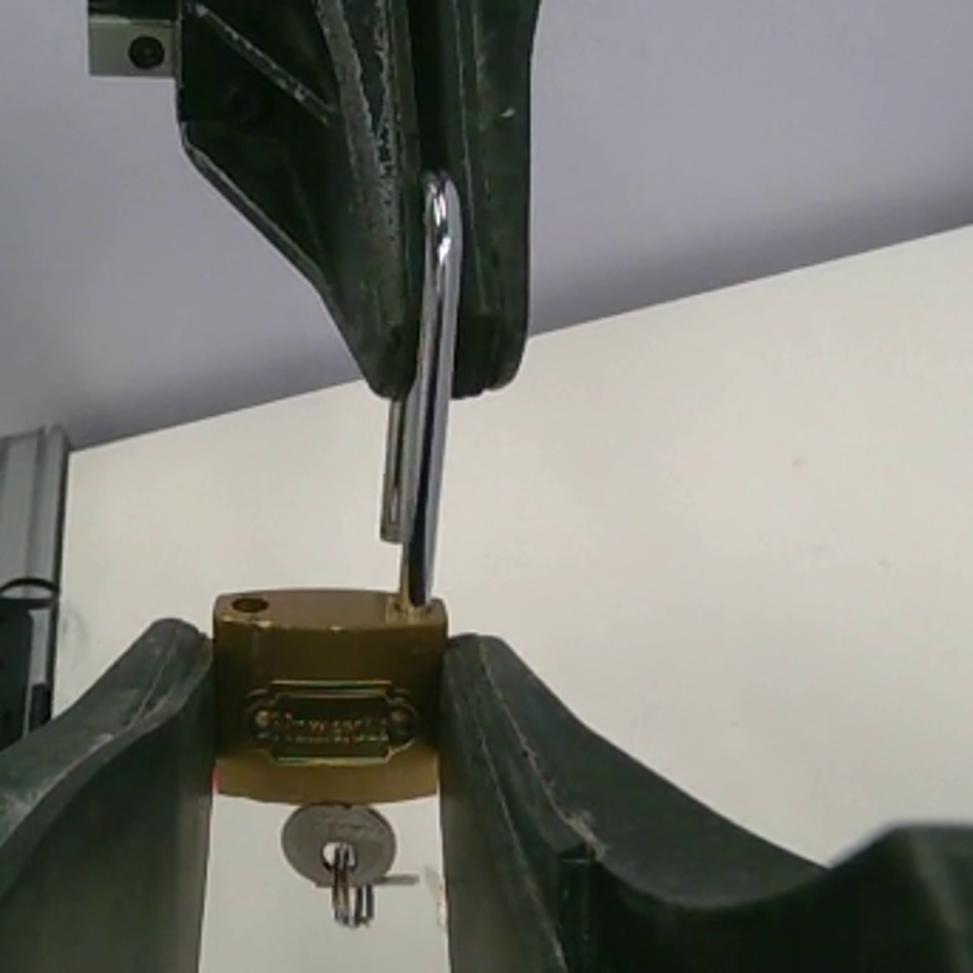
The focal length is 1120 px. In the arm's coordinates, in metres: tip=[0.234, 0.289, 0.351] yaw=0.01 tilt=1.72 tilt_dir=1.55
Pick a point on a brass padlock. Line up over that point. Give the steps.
Brass padlock: at (327, 690)
Going straight down, the gripper lands at: (331, 649)
Error right in the image ≈ 0.000 m
Error up in the image ≈ -0.011 m
Image right, in the arm's axes = (cos(yaw), sin(yaw)) = (cos(0.01), sin(0.01)) = (1.000, 0.010)
Image up, in the arm's axes = (-sin(yaw), cos(yaw)) = (-0.010, 1.000)
Move = error right × image right + error up × image up = 0.000 × (1.000, 0.010) + (-0.011) × (-0.010, 1.000) = (0.000, -0.011) m
Goal = tip + move = (0.234, 0.289) + (0.000, -0.011) = (0.234, 0.278) m
Length of the move = √(0.000² + (-0.011)²) = 0.011 m
Already lined up (within 0.02 m)? 0.011 < 0.02, so yes
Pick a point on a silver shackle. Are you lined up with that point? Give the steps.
Silver shackle: at (424, 392)
Going straight down, the gripper lands at: (331, 649)
Error right in the image ≈ 0.017 m
Error up in the image ≈ 0.015 m
Image right, in the arm's axes = (cos(yaw), sin(yaw)) = (cos(0.01), sin(0.01)) = (1.000, 0.010)
Image up, in the arm's axes = (-sin(yaw), cos(yaw)) = (-0.010, 1.000)
Move = error right × image right + error up × image up = 0.017 × (1.000, 0.010) + 0.015 × (-0.010, 1.000) = (0.017, 0.015) m
Goal = tip + move = (0.234, 0.289) + (0.017, 0.015) = (0.251, 0.304) m
Length of the move = √(0.017² + 0.015²) = 0.023 m
Lined up (within 0.02 m)? 0.023 ≥ 0.02, so no
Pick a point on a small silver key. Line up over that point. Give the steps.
Small silver key: at (341, 852)
Going straight down, the gripper lands at: (331, 649)
Error right in the image ≈ -0.001 m
Error up in the image ≈ -0.021 m
Image right, in the arm's axes = (cos(yaw), sin(yaw)) = (cos(0.01), sin(0.01)) = (1.000, 0.010)
Image up, in the arm's axes = (-sin(yaw), cos(yaw)) = (-0.010, 1.000)
Move = error right × image right + error up × image up = -0.001 × (1.000, 0.010) + (-0.021) × (-0.010, 1.000) = (-0.001, -0.021) m
Goal = tip + move = (0.234, 0.289) + (-0.001, -0.021) = (0.233, 0.268) m
Length of the move = √((-0.001)² + (-0.021)²) = 0.021 m
Already lined up (within 0.02 m)? 0.021 ≥ 0.02, so no
